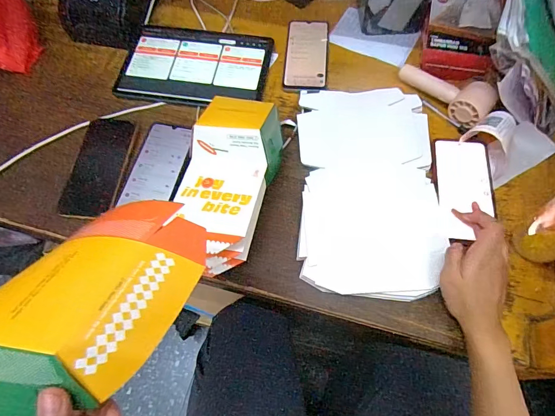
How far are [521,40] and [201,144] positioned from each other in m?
0.412

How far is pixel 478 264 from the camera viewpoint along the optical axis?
40.8 centimetres

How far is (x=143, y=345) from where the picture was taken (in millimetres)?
226

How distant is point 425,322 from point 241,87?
0.453 metres

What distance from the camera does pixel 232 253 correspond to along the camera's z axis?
17.51 inches

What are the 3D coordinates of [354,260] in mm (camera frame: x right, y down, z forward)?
(101, 68, 479)

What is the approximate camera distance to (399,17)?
64.1 cm

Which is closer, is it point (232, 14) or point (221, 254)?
point (221, 254)

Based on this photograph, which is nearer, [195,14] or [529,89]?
[529,89]

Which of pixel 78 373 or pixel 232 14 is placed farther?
pixel 232 14

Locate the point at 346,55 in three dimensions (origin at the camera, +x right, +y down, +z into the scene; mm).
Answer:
(123, -271, 645)

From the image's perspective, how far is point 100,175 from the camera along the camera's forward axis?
599mm

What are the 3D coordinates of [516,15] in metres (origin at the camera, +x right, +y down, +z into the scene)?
(0.297, -0.240, 0.451)

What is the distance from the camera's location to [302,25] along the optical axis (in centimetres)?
66.8

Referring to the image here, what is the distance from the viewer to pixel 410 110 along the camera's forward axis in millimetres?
565

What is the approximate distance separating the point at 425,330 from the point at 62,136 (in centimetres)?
59.8

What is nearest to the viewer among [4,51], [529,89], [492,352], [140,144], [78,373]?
[78,373]

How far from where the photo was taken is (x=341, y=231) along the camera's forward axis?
498 millimetres

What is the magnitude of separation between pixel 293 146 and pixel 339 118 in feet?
0.278

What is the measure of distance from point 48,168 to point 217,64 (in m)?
0.322

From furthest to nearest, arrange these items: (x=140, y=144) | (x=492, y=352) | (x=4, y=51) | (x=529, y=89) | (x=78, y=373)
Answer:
(x=4, y=51), (x=140, y=144), (x=529, y=89), (x=492, y=352), (x=78, y=373)

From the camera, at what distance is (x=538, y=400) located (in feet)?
1.608

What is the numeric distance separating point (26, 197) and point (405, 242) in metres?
0.565
